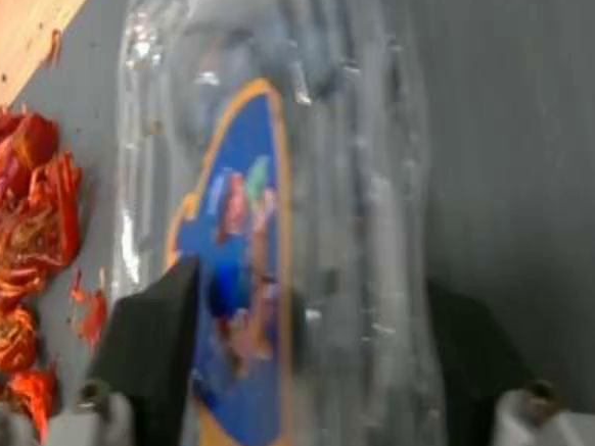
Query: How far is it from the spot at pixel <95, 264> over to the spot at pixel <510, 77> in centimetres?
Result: 19.7 cm
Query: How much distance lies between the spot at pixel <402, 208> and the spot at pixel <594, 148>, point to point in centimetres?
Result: 4.2 cm
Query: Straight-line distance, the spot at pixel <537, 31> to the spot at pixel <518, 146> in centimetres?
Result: 2.2 cm
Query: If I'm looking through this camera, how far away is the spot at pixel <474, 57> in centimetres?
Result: 13.5 cm
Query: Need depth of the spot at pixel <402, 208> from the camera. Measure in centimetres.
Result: 13.3 cm
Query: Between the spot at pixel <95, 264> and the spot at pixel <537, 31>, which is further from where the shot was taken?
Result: the spot at pixel <95, 264>
